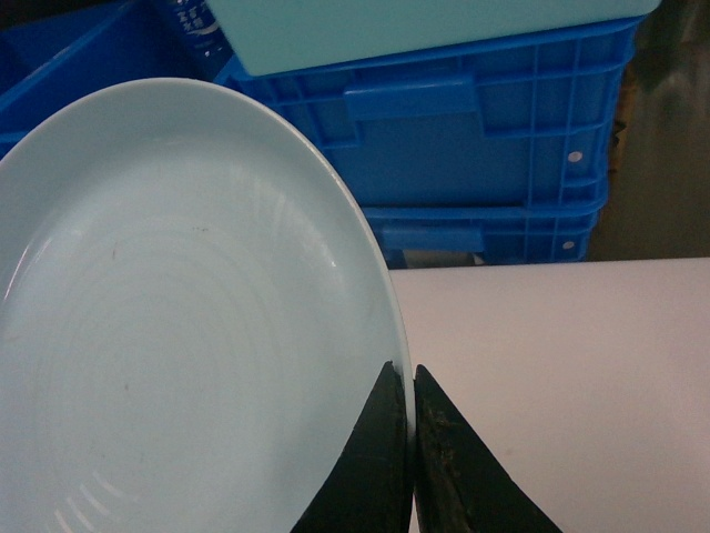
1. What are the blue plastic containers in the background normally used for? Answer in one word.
Storage
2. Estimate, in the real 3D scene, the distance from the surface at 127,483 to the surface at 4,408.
approximately 0.055 m
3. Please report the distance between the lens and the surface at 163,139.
approximately 0.135 m
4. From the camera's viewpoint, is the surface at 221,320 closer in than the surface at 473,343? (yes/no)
yes
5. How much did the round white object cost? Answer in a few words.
Can't tell from the photo.
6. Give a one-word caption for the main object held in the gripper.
Plate
